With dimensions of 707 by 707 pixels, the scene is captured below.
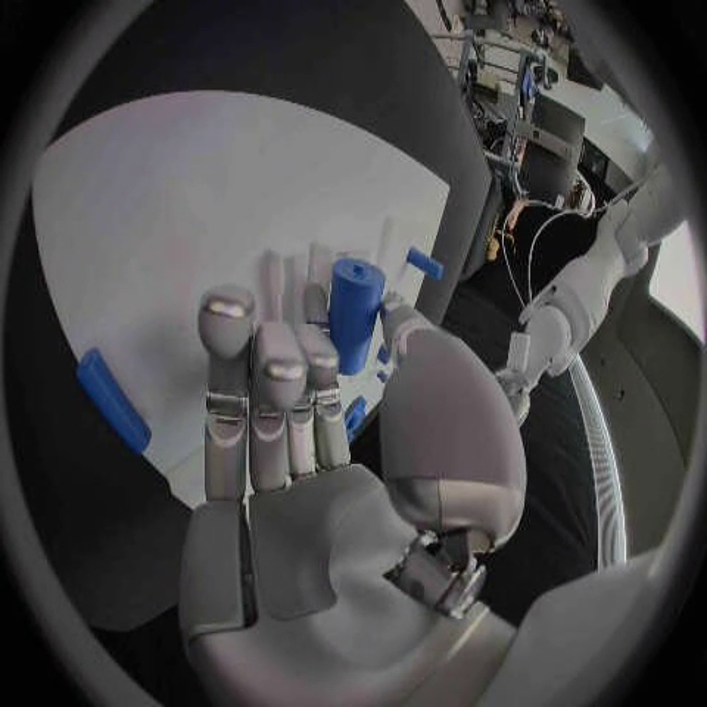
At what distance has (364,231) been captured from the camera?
152 mm

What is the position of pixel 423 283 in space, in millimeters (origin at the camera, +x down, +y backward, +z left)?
(-97, -327, -134)

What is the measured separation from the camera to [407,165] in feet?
0.492

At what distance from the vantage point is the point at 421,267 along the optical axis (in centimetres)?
20.5

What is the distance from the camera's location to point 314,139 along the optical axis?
8.7 centimetres

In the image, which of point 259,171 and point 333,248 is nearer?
point 259,171

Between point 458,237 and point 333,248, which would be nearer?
point 333,248

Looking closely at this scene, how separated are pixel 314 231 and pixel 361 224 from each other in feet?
0.153

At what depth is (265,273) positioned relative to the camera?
10.8cm

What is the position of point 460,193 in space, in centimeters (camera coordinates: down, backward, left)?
(-23.1, -28.1, -20.5)

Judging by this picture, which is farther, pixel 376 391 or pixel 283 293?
pixel 376 391

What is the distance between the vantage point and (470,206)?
360mm

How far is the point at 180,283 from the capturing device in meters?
0.072

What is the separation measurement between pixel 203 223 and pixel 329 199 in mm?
78

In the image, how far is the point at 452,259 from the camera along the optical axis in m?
0.417

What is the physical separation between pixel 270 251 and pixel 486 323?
229.5 cm

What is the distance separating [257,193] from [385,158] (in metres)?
0.108

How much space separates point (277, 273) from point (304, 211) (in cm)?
3.5

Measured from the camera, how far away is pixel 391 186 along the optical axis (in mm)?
149

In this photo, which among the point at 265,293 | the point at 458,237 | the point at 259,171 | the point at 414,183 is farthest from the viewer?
the point at 458,237

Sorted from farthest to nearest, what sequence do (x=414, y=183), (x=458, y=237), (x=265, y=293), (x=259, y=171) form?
(x=458, y=237) → (x=414, y=183) → (x=265, y=293) → (x=259, y=171)

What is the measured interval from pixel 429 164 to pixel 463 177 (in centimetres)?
15.5

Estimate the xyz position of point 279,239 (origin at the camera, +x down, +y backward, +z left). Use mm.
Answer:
(-52, -103, 40)
